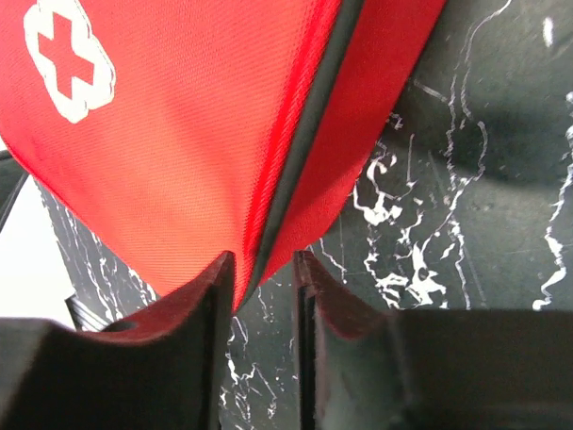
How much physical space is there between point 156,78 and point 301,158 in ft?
0.246

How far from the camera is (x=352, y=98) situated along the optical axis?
5.57 inches

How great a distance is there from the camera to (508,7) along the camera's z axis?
15.1cm

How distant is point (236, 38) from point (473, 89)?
11.3 cm

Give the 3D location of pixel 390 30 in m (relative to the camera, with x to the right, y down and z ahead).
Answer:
(0.039, -0.069, 0.138)

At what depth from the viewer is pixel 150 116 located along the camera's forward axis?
16.6cm

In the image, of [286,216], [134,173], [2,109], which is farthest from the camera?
[2,109]

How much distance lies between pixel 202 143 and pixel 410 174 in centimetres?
11.6

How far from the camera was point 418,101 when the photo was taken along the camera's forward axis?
0.186 meters

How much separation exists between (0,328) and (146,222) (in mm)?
171

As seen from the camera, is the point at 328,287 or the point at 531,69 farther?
the point at 531,69

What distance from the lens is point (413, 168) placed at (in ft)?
0.658

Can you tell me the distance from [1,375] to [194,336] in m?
0.040

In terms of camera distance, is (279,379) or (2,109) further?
(279,379)

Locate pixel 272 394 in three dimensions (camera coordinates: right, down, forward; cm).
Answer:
(-1.4, 18.5, 38.0)

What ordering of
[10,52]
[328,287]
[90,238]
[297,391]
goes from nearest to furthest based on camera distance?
[328,287] → [10,52] → [297,391] → [90,238]

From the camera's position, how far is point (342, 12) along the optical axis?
105 mm

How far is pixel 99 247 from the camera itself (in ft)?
1.693

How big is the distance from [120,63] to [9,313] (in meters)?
0.660

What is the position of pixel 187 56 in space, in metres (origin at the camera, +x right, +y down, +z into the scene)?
(-0.037, -0.060, 0.139)

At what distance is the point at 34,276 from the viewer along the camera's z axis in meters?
0.639

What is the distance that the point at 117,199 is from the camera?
0.209m

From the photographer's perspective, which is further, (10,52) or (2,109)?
(2,109)
